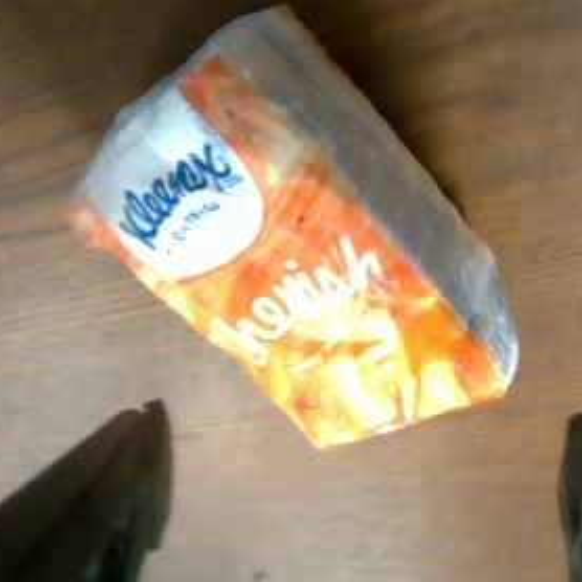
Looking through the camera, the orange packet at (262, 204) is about 4in away.
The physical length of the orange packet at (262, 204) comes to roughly 3in.
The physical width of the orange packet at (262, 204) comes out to 2in.
